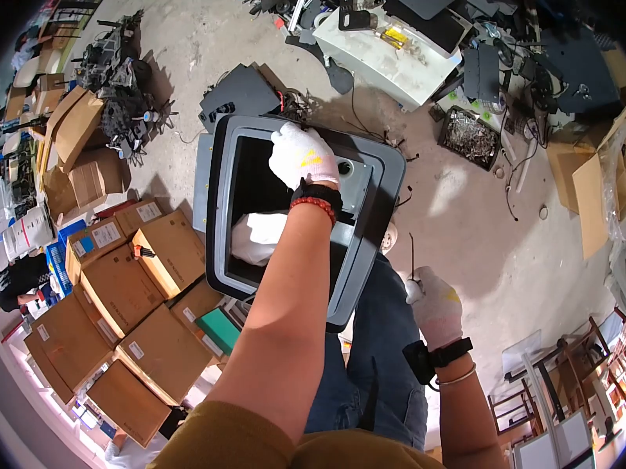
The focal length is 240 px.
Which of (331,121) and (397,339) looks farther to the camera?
(331,121)

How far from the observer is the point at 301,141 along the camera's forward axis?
31.8 centimetres

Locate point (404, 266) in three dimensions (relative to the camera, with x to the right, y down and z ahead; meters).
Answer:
(0.393, 0.132, 0.971)

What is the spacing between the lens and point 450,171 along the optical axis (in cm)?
83.2

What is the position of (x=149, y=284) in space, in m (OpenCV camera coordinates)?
(-0.837, 0.242, 0.998)

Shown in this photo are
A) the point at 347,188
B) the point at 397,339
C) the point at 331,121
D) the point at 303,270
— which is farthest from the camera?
the point at 331,121

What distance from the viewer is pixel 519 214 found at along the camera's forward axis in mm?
777

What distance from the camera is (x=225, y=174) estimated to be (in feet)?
1.43

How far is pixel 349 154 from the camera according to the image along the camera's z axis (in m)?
0.36

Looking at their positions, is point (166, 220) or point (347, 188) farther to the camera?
point (166, 220)

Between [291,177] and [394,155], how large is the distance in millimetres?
171

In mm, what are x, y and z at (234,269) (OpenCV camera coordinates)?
(-206, 90, 603)

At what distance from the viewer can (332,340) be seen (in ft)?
1.79

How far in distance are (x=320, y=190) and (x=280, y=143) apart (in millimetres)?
105

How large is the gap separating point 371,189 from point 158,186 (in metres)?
1.32

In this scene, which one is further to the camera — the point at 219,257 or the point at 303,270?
the point at 219,257

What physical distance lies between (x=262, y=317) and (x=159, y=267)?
3.326 ft

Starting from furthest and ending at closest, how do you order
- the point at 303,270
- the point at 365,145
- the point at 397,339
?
the point at 397,339
the point at 365,145
the point at 303,270

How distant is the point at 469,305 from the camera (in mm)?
991

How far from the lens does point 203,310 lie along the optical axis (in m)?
1.14

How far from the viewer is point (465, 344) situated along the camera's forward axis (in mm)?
272

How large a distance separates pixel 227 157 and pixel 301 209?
0.23 meters

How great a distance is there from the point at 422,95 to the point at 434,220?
51.7 centimetres
